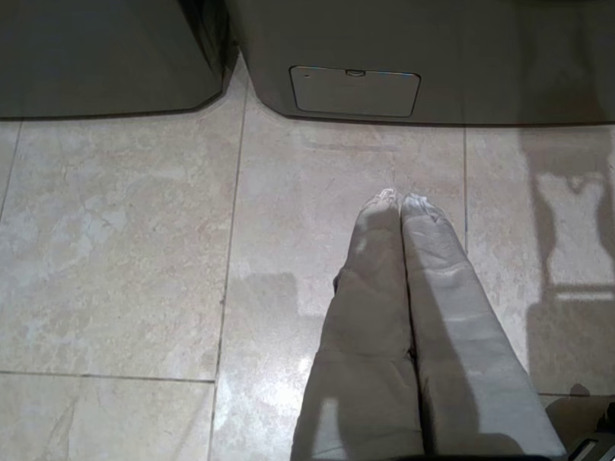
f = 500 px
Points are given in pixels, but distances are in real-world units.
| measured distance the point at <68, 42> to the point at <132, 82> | 9.2 centimeters. |
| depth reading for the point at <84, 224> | 74.6 centimeters. |
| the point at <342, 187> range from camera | 73.0 centimeters. |
